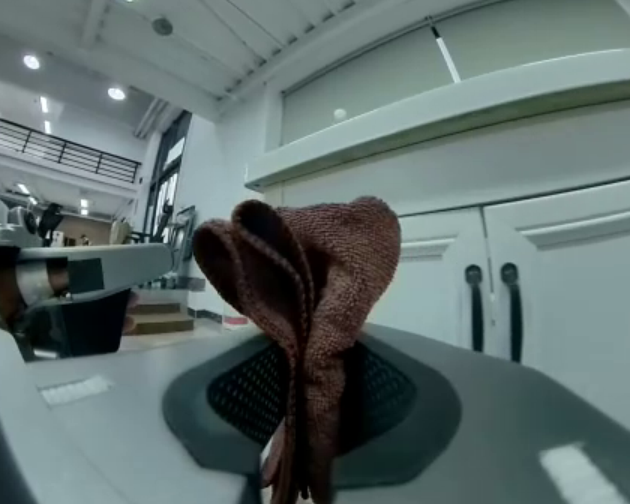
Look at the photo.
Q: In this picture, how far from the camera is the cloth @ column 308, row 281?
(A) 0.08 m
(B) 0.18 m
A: A
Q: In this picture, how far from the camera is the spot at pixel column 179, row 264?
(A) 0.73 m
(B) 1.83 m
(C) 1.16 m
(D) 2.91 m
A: D
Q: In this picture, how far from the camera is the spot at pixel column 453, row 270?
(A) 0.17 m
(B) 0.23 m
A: B
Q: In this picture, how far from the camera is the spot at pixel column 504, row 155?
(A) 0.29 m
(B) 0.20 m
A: B
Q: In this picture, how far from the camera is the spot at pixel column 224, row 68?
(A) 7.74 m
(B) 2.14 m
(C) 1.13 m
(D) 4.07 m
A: B
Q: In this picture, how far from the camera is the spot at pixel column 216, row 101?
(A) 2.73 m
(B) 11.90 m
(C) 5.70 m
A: A
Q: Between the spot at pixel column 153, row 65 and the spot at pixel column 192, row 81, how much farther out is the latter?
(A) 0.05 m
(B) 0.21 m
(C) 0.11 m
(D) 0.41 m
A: D
